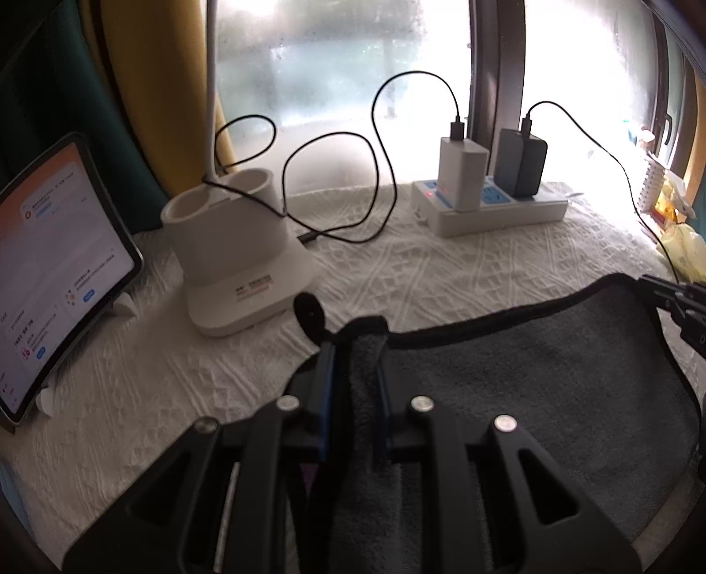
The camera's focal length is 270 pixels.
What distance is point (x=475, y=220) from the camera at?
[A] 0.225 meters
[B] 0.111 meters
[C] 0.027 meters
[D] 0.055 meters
A
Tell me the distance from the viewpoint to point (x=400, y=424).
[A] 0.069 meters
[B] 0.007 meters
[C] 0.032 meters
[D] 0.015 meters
A
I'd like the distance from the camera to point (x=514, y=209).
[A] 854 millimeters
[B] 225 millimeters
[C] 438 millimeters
B
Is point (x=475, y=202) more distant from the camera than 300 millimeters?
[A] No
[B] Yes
A
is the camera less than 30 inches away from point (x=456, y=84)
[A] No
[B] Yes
B
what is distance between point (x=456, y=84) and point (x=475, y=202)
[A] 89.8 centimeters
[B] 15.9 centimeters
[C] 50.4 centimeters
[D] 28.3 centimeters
D
